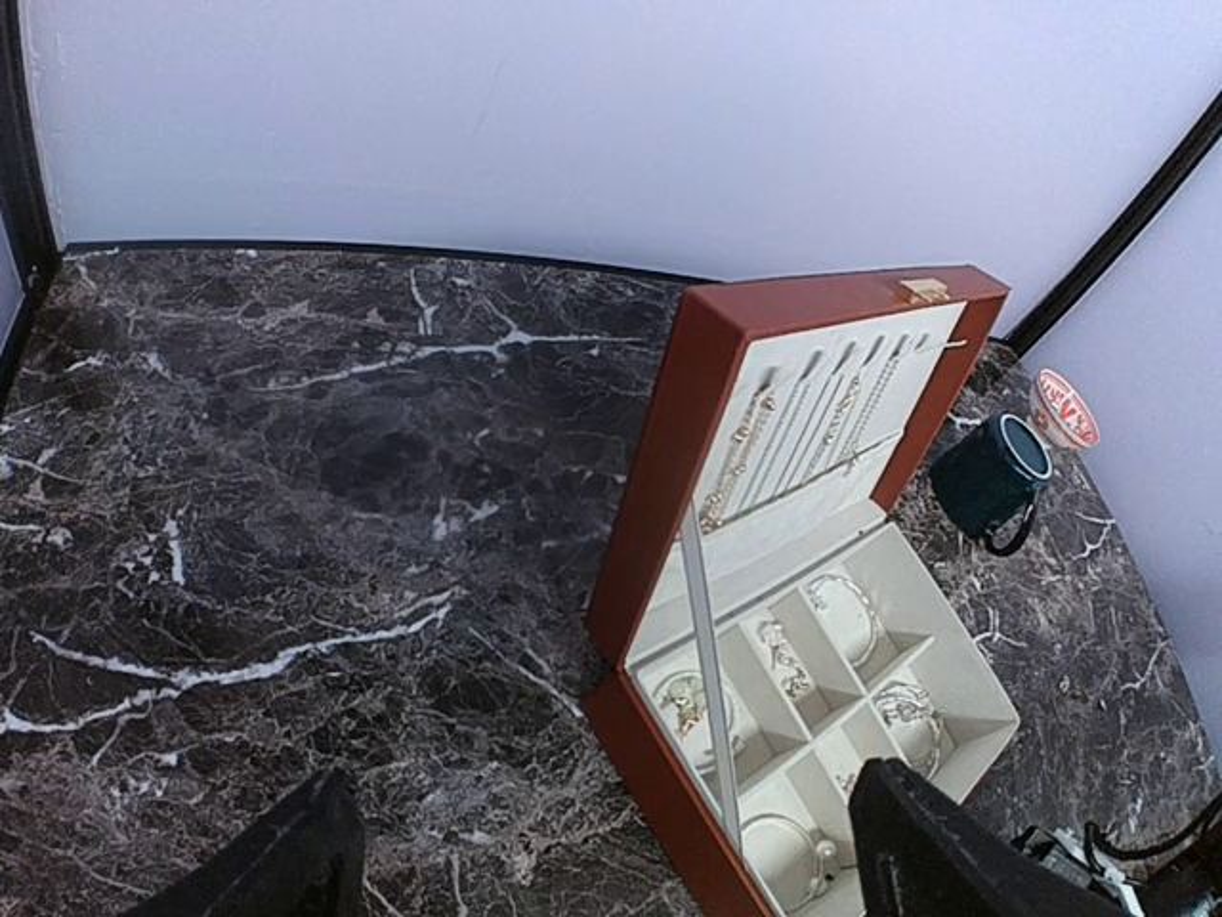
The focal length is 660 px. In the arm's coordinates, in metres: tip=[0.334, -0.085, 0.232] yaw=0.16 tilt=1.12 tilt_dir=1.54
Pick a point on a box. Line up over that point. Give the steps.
Box: pixel (757, 568)
Where the gripper would land: (434, 862)
Gap right in the picture ≈ 0.146 m
Gap up in the picture ≈ 0.150 m
Picture right, in the arm's axes = (cos(yaw), sin(yaw)) = (cos(0.16), sin(0.16)) = (0.987, 0.159)
Picture up, in the arm's axes = (-sin(yaw), cos(yaw)) = (-0.159, 0.987)
Move = gap right × picture right + gap up × picture up = 0.146 × (0.987, 0.159) + 0.150 × (-0.159, 0.987) = (0.120, 0.171) m
Target = tip + move = (0.334, -0.085) + (0.120, 0.171) = (0.454, 0.086) m
Length of the move = √(0.120² + 0.171²) = 0.209 m
Lined up to begin with (within 0.02 m)? 0.209 ≥ 0.02, so no
